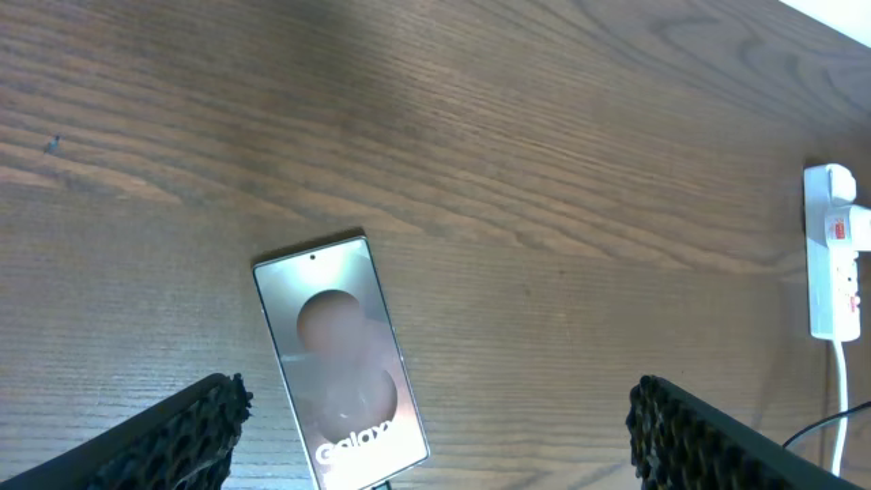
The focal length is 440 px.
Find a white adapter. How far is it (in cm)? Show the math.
Position in the image: (836, 218)
Edges: (837, 165), (837, 340)
Size in the image = 340 - 165 = 175 px
Real size ≈ 20.3 cm
Depth = focal length × real size / size in the image = 440 × 20.3 / 175 = 51.0 cm
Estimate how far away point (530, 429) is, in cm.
35.2
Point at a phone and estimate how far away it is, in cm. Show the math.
Position in the image: (324, 306)
Edges: (285, 383), (399, 350)
Size in the image = √((399 - 285)² + (383 - 350)²) = 119 px
Real size ≈ 7.5 cm
Depth = focal length × real size / size in the image = 440 × 7.5 / 119 = 27.7 cm
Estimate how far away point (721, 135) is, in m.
0.481
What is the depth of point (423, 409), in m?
0.319
